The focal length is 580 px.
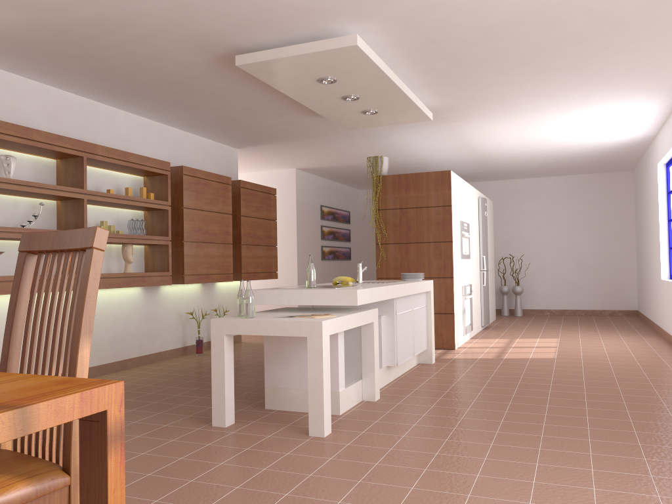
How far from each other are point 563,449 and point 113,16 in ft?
11.6

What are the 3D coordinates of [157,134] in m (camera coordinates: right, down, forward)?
(-1.87, -1.23, 6.09)

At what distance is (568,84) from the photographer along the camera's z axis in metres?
5.10

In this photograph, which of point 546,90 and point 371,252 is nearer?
point 546,90

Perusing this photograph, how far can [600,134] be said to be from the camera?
709 cm

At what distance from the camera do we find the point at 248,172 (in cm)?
940

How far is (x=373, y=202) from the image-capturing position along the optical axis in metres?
6.75

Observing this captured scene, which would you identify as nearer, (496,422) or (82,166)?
(496,422)

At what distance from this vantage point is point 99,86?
16.0 feet

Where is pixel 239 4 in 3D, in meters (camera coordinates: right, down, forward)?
(-0.57, -1.45, 3.42)

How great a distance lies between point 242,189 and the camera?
693 cm

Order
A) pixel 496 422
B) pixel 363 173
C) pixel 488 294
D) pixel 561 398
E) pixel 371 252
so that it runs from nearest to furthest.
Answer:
1. pixel 496 422
2. pixel 561 398
3. pixel 488 294
4. pixel 363 173
5. pixel 371 252

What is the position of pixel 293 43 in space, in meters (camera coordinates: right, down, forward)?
(-0.30, -1.44, 4.03)

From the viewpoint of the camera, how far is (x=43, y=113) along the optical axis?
4.78 meters

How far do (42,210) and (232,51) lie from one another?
2014 millimetres

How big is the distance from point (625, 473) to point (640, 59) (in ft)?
10.8

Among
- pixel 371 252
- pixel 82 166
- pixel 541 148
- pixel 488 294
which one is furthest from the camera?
pixel 371 252

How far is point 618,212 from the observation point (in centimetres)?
1011

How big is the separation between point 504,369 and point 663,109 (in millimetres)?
3232

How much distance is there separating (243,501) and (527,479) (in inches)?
48.5

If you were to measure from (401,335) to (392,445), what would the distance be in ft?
5.61

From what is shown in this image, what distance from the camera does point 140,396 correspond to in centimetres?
439

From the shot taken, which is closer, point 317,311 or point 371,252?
point 317,311
